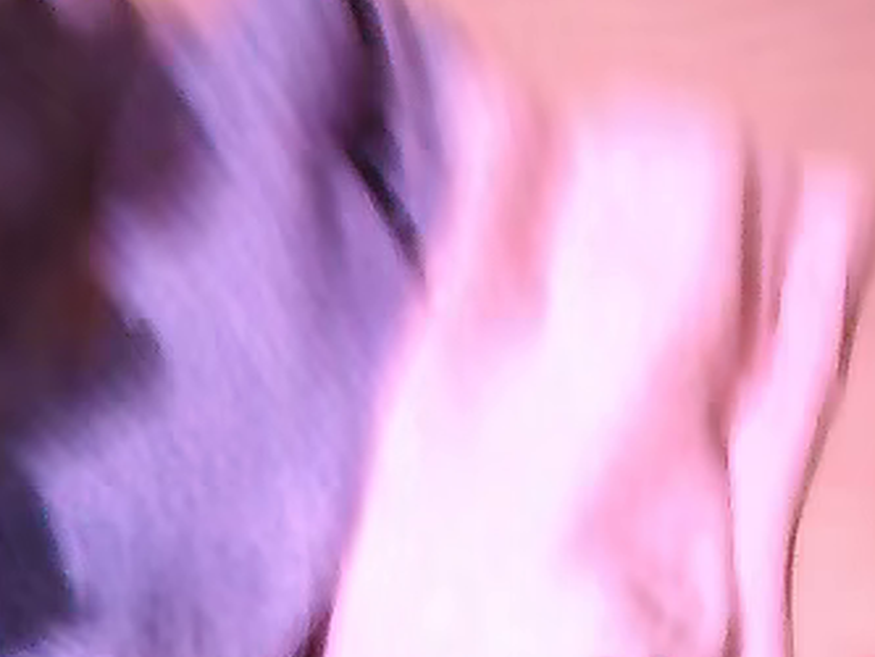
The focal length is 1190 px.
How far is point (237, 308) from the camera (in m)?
0.278
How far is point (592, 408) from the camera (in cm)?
24.6
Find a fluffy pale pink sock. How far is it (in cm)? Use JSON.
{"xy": [626, 353], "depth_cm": 24.7}
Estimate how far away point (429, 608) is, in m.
0.254
